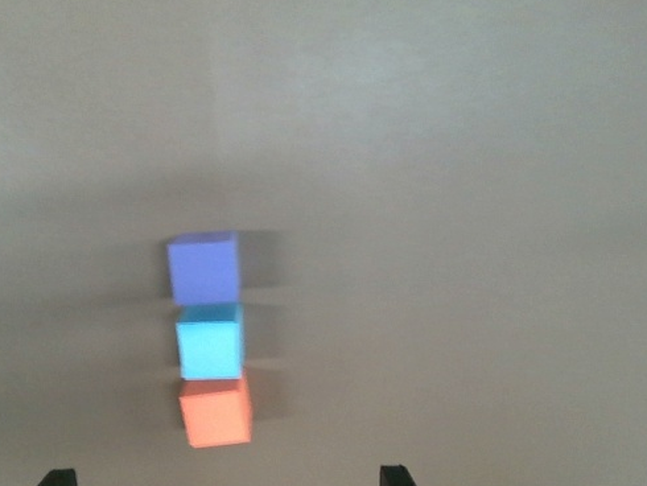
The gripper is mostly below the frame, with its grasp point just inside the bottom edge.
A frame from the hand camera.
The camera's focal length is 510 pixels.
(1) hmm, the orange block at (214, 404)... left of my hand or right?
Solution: Left, that's it.
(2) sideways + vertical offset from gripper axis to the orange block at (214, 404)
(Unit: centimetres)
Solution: Move the gripper 3.7cm left and 10.4cm down.
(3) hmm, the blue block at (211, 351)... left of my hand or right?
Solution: Left, that's it.
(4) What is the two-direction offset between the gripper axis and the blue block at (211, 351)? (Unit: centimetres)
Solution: It's 3.8cm left and 4.6cm down in the gripper's frame.
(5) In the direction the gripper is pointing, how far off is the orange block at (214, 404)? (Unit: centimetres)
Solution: Around 36.0cm to go.
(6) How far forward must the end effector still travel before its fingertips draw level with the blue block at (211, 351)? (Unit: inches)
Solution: Around 13.9in forward.
